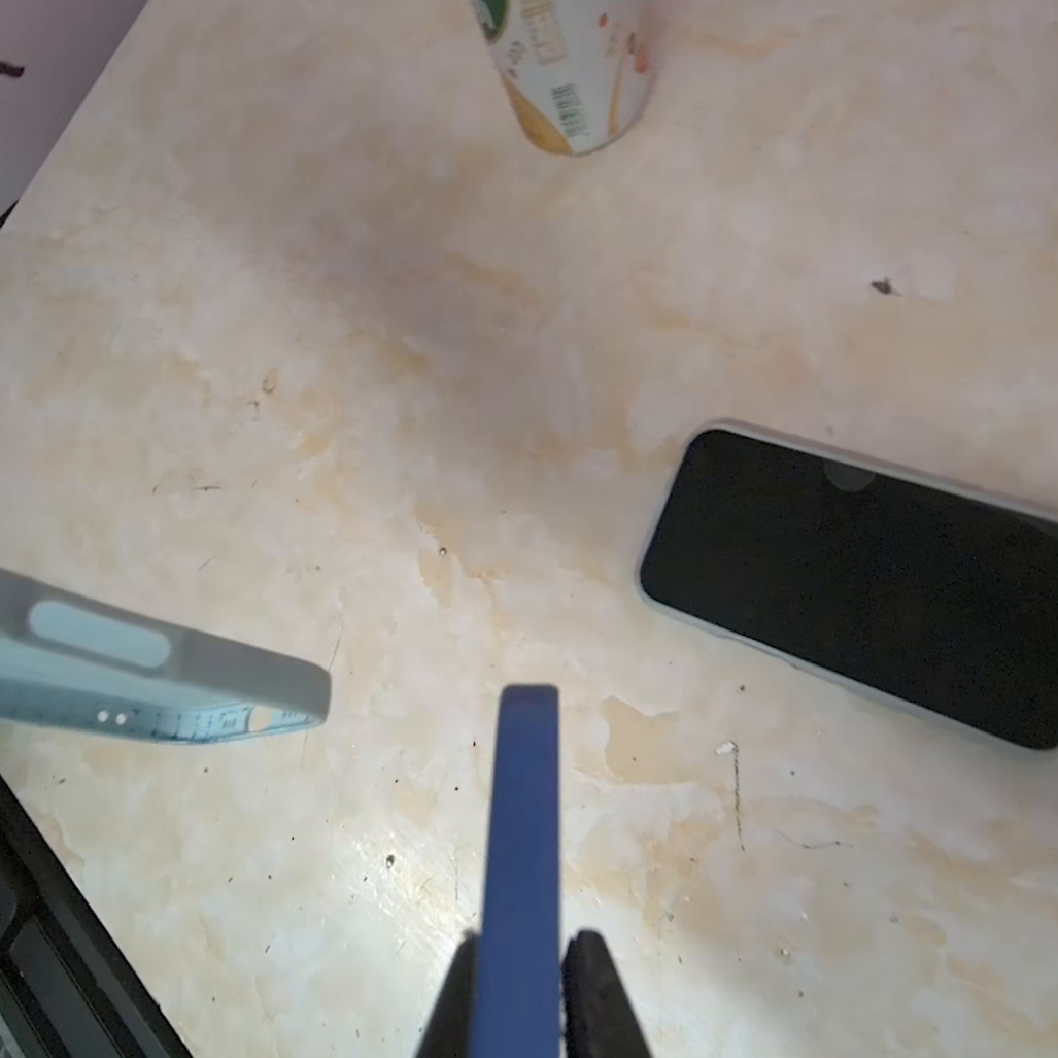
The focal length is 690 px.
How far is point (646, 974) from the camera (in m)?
0.248
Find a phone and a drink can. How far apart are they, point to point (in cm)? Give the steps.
Phone: pixel (932, 594), depth ≈ 23.7 cm
Drink can: pixel (569, 45), depth ≈ 27.8 cm
Offset across the image ≈ 23.9 cm
Depth offset = 27.8 − 23.7 = 4.1 cm
Total distance = √(offset across the image² + depth offset²) = √(23.9² + 4.1²) = 24.2 cm
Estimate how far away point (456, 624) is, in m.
0.304
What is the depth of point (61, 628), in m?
0.112
